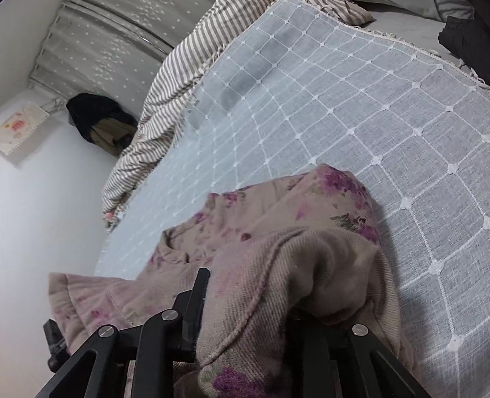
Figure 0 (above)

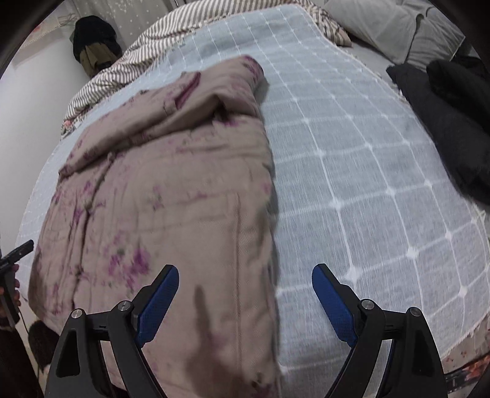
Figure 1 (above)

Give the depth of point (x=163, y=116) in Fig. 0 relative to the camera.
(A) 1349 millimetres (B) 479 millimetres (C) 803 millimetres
C
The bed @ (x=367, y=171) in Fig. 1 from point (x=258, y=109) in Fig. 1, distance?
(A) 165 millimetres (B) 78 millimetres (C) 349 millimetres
A
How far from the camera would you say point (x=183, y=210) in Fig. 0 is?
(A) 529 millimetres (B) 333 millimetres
A
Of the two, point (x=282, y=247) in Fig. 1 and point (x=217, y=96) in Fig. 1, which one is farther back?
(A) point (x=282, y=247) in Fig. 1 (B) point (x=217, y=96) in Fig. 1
B
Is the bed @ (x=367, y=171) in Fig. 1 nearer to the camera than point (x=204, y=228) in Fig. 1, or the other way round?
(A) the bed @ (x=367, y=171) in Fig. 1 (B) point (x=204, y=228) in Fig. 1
B
